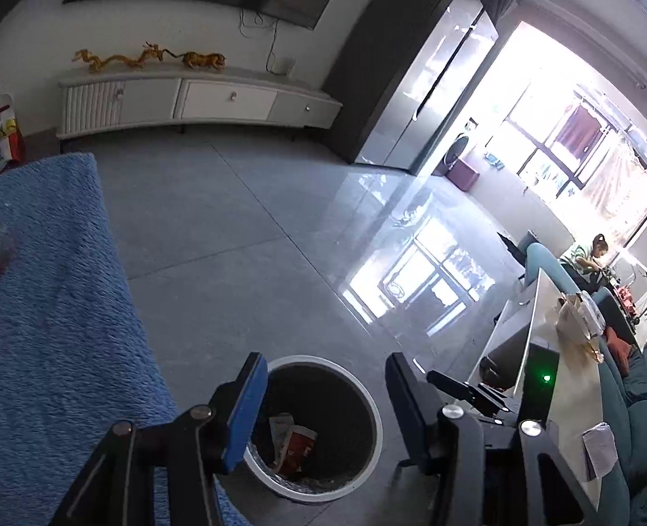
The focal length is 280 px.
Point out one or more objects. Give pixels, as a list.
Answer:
- blue table (48, 343)

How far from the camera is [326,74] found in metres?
1.84

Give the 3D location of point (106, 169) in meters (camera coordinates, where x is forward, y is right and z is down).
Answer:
(0.909, -0.950, -0.437)

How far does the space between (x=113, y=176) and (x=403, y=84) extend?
1768mm

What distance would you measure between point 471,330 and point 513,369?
1.501 ft

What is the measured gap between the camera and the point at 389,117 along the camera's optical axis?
1766mm

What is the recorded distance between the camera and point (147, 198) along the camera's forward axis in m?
0.90

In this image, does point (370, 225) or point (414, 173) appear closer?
point (370, 225)

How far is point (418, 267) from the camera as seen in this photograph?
1.36 metres

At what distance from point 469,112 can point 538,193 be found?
1.74 meters

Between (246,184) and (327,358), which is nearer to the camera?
(327,358)

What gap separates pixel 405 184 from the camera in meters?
2.26

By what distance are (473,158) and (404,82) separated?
94.59 inches

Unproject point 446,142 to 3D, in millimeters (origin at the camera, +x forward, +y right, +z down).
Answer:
(2438, 1217, -1233)

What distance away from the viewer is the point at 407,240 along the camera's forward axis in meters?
1.52

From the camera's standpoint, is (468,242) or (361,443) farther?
(468,242)

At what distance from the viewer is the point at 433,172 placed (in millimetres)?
3122

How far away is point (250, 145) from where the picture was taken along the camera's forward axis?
5.062 feet
